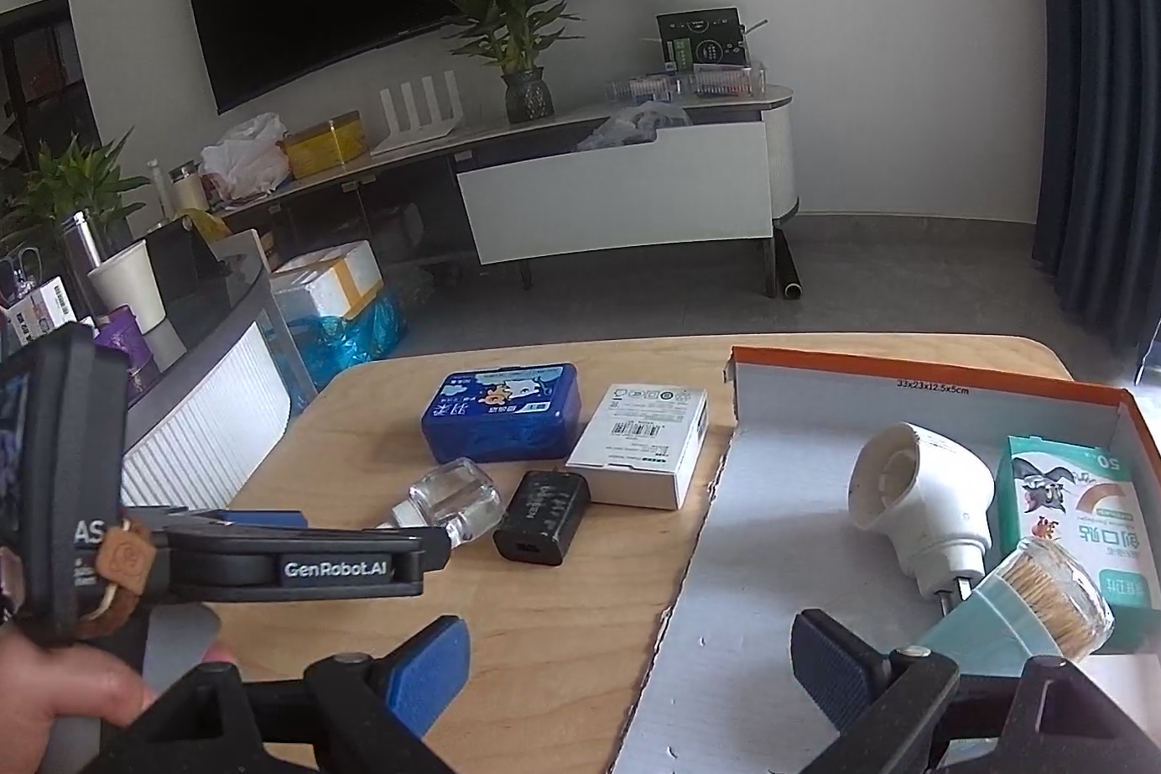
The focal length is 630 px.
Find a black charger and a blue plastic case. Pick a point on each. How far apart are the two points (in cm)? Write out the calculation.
Black charger: at (542, 516), depth: about 28.7 cm
Blue plastic case: at (502, 411), depth: about 34.3 cm
Offset in the image plane: about 6.2 cm
Depth offset = 34.3 - 28.7 = 5.6 cm
Straight-line distance = sqrt(offset in the image plane^2 + depth offset^2) = sqrt(6.2^2 + 5.6^2) = 8.4 cm
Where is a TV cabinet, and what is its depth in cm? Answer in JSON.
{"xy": [617, 196], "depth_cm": 107.6}
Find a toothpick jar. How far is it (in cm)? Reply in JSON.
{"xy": [1037, 598], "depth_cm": 16.4}
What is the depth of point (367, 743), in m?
0.067
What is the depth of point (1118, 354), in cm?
95.5
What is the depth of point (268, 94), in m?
1.319
